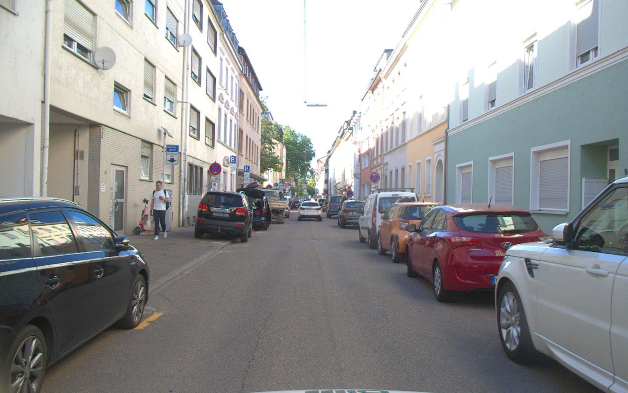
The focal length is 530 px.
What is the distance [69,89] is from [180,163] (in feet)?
26.8

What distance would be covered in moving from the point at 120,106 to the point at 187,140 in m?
7.50

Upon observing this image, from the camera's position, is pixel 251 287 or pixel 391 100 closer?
pixel 251 287

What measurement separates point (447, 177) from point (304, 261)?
1221 cm

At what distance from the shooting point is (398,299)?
8.30 meters

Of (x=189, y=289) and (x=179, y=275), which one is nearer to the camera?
(x=189, y=289)

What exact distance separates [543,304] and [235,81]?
3922cm

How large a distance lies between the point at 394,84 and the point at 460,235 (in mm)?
31513

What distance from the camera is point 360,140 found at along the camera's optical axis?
57.9 meters

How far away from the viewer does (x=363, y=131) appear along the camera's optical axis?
186 ft

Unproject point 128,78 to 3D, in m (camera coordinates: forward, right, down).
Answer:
(17.06, -6.16, -3.52)

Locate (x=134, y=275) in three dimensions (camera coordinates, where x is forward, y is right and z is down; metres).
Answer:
(5.99, -2.09, 0.88)

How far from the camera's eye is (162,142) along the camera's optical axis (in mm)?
21232

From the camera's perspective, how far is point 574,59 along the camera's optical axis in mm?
12531

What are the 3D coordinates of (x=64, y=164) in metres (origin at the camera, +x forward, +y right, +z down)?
(15.00, -7.23, -0.77)

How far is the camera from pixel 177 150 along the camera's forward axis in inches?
825

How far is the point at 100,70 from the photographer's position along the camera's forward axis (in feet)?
48.5

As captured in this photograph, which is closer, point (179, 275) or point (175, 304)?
point (175, 304)

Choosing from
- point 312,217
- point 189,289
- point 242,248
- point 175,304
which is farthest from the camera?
point 312,217

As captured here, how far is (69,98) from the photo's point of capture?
12858mm

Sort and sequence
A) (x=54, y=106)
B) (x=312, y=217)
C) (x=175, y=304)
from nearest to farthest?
(x=175, y=304) < (x=54, y=106) < (x=312, y=217)

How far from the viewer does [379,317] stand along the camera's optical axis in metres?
6.94

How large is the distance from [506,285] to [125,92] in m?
15.1
